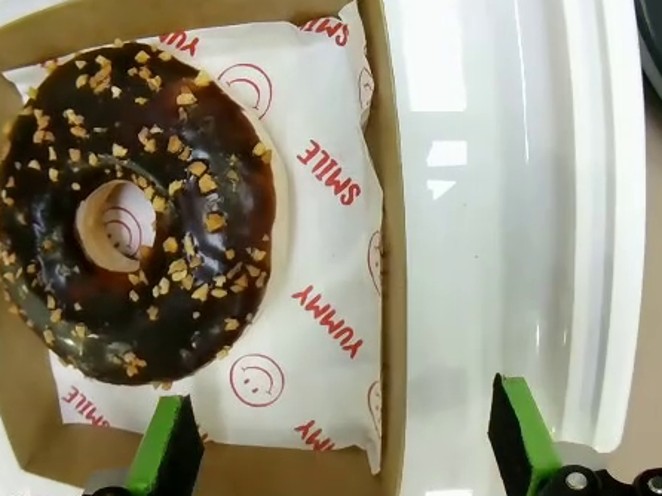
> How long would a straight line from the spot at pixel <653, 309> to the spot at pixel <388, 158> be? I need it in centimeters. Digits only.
9.8
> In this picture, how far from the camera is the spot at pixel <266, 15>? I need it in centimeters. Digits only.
13.5
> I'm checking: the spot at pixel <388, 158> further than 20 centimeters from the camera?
No
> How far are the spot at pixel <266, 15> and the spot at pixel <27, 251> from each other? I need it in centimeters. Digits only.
9.2
